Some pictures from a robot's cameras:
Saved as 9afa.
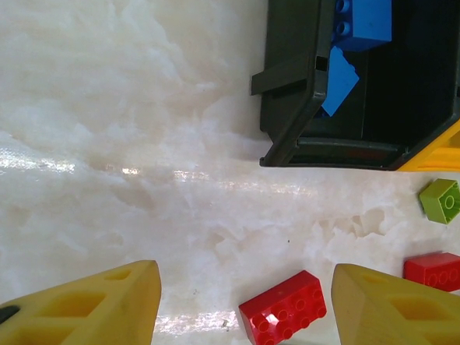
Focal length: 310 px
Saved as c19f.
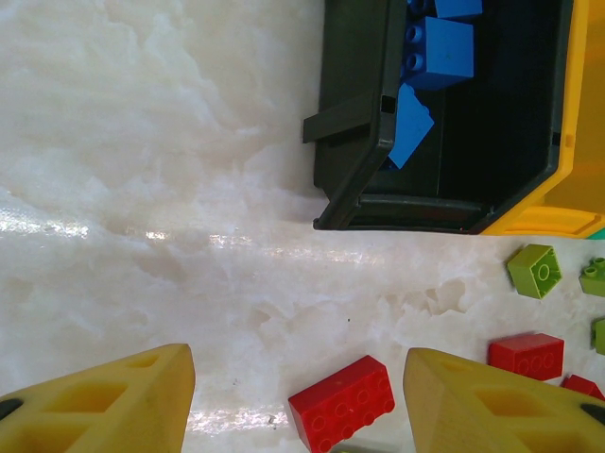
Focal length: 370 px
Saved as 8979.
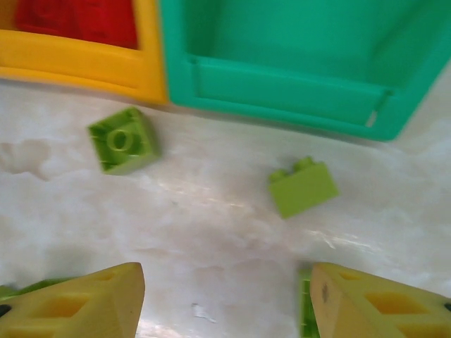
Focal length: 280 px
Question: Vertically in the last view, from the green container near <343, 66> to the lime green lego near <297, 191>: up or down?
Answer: down

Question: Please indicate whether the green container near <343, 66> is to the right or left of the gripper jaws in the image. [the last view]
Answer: right

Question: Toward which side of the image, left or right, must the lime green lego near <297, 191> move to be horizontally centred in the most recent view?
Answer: left

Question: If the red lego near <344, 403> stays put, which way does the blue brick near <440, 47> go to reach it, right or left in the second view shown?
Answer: left

